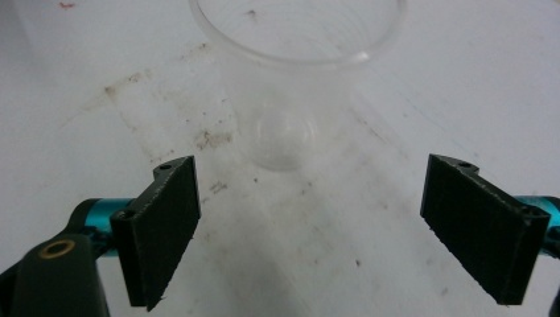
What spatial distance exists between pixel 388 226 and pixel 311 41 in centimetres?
14.2

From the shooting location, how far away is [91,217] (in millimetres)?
74

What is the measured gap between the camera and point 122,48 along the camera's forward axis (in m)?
0.20

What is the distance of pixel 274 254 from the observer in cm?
14.5

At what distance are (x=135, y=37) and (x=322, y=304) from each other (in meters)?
0.21

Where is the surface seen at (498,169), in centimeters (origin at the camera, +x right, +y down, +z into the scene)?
(13.5, 0.7, 17.6)

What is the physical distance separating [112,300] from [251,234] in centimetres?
6.8

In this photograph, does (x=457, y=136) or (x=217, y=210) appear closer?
(x=217, y=210)

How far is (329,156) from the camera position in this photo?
172 millimetres

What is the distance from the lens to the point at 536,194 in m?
0.17

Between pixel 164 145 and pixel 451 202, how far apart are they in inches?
5.74

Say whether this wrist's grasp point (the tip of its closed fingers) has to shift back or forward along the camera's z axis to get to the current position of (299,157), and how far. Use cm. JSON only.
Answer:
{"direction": "forward", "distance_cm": 5.8}

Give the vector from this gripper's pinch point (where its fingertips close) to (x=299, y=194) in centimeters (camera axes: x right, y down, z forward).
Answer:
(0.2, 1.4, 4.7)

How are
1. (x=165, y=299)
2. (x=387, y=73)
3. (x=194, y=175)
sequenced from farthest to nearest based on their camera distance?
(x=387, y=73) → (x=165, y=299) → (x=194, y=175)

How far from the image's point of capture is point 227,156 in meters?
0.17

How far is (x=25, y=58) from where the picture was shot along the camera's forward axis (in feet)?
0.62

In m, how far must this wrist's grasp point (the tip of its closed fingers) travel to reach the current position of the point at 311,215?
0.05

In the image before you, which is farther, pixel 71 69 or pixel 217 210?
pixel 71 69

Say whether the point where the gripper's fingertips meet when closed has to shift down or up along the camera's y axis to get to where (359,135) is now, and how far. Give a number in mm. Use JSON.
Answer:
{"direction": "up", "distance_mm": 21}

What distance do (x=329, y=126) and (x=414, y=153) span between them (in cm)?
5.5

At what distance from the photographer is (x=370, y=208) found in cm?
15.9

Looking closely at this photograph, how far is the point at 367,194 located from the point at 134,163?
13.3 cm

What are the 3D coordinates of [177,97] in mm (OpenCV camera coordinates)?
(-65, -39, 184)

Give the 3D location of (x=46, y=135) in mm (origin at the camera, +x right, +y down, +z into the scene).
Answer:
(-136, -13, 166)

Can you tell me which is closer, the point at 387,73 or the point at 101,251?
the point at 101,251

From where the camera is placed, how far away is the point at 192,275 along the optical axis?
5.44 inches

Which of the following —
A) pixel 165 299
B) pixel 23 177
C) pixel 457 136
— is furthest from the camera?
pixel 457 136
